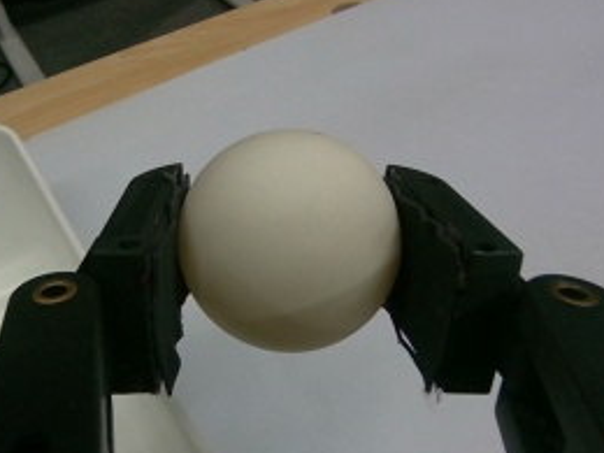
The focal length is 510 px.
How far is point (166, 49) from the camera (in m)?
0.487
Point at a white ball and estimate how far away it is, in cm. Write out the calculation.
Pixel: (289, 228)
Edges: (180, 240), (400, 240)
Span in the image = 400 − 180 = 220 px
Real span ≈ 3.8 cm
Distance from the camera = focal length × real span ÷ span in the image = 510 × 3.8 ÷ 220 = 8.8 cm
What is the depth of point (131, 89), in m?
0.447
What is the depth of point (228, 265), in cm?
8.3
